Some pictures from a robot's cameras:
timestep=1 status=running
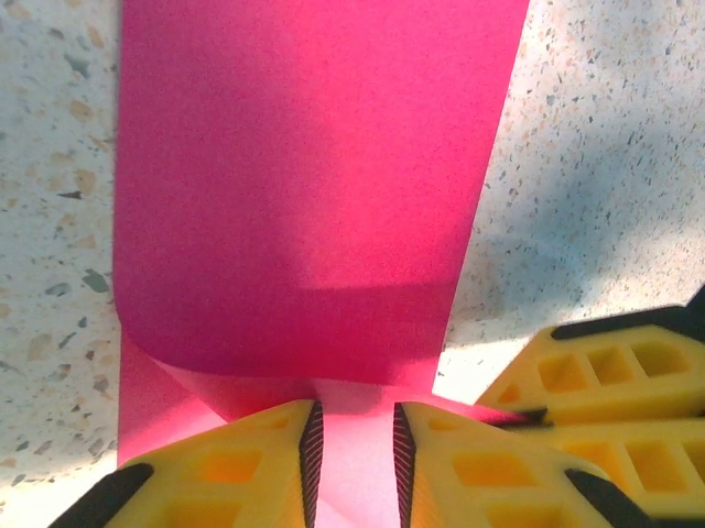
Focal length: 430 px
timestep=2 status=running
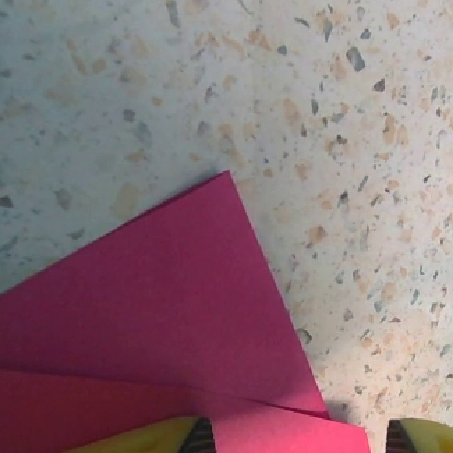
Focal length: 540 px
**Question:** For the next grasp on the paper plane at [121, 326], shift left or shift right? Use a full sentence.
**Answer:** To reach the paper plane at [121, 326], the hand has to go left.

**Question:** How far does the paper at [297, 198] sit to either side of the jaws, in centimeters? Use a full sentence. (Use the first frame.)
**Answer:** The arm's lateral step to align the jaws with the paper at [297, 198] is 1.4 cm to the left.

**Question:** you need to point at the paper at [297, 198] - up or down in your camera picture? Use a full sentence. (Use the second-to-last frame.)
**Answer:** Going by the hand-eye camera, the hand must shift toward the paper at [297, 198] up.

